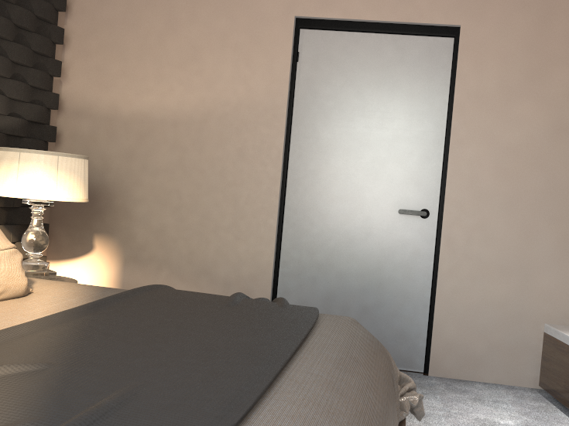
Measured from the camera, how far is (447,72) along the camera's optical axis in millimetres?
4028

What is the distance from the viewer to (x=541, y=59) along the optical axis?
387 cm

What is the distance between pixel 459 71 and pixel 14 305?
114 inches

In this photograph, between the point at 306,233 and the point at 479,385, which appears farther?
the point at 306,233

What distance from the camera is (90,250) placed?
4424 mm

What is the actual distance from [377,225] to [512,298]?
2.97ft

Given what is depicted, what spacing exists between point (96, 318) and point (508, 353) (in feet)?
9.33

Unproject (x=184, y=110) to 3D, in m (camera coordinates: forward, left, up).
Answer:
(4.30, 0.62, 0.64)

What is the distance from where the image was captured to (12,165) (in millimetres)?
3218

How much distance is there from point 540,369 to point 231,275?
1932 millimetres

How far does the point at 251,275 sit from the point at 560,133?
2.03 m

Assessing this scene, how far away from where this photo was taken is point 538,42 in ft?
12.7

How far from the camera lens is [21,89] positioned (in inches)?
153

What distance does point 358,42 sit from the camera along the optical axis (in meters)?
4.13

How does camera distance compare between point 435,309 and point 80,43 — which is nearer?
point 435,309

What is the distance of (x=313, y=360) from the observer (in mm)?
1712

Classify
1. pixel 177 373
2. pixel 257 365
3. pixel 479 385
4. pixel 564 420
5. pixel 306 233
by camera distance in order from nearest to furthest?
1. pixel 177 373
2. pixel 257 365
3. pixel 564 420
4. pixel 479 385
5. pixel 306 233

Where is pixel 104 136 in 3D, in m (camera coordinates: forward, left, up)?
(4.40, 1.13, 0.48)

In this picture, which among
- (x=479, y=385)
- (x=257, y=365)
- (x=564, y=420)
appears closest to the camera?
(x=257, y=365)

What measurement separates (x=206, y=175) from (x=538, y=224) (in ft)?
6.64

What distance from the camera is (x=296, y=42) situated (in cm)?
419

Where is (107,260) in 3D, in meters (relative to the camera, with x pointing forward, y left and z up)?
(4.40, 1.11, -0.30)
